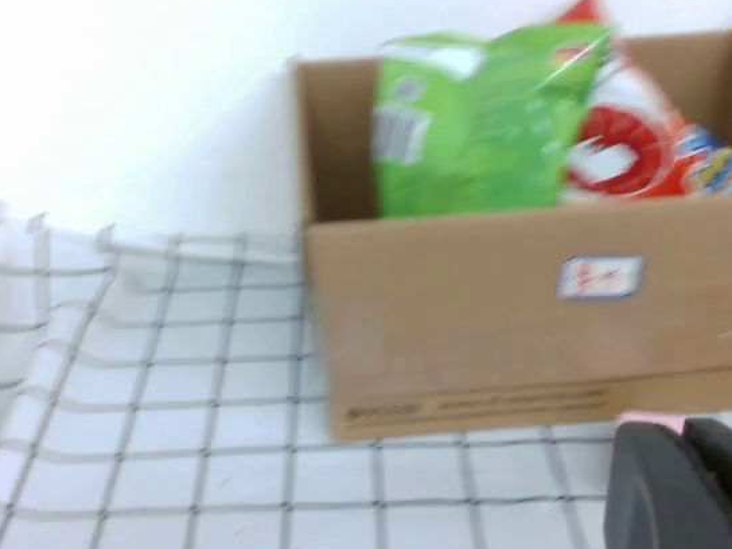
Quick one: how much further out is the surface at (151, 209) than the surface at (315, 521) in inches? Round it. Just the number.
8
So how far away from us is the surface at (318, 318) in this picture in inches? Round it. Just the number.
17
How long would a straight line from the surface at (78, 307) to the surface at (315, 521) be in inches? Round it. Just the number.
11
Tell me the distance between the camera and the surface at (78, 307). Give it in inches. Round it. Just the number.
24
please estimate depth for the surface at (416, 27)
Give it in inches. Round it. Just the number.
22
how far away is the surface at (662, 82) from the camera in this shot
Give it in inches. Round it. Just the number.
23
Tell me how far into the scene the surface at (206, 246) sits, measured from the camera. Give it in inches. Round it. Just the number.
26
